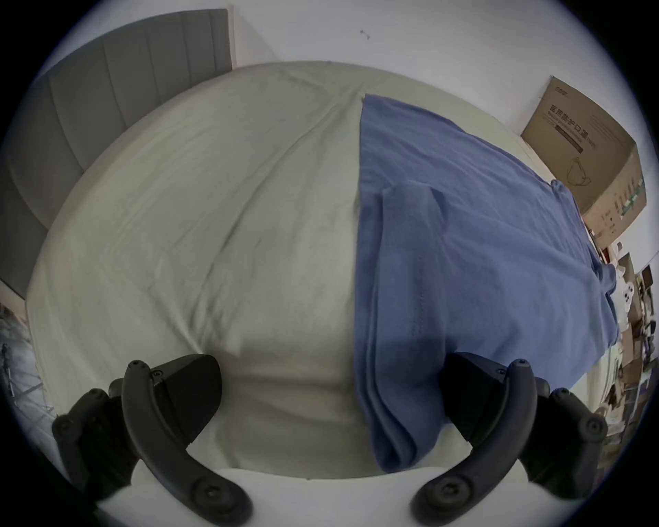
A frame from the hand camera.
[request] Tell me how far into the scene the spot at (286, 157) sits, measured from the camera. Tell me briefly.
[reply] Close to 5.0 in.
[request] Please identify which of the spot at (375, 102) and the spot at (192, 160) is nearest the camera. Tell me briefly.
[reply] Closer: the spot at (192, 160)
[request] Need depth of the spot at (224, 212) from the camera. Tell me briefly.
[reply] Close to 4.4 in.
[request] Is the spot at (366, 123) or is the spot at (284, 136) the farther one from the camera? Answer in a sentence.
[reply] That would be the spot at (366, 123).
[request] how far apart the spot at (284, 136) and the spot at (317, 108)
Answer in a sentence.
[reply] The distance is about 3.2 in.
